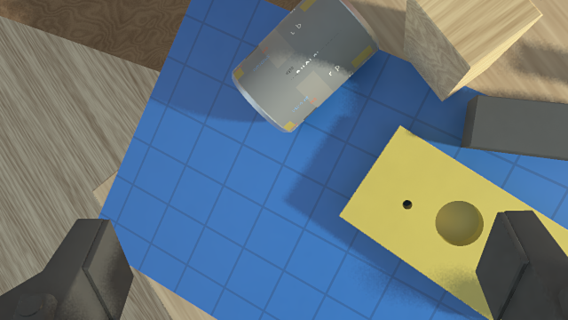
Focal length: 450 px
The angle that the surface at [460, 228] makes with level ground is 0 degrees.
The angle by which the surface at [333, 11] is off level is 2 degrees.
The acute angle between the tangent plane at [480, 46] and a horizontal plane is 0 degrees.
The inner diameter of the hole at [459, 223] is 1.5 inches.
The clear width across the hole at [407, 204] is 0.3 inches.
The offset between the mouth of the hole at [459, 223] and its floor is 0.8 inches.
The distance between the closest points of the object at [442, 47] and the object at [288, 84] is 0.8 inches.
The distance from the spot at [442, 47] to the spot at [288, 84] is 5.0 inches.
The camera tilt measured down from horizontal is 76 degrees.
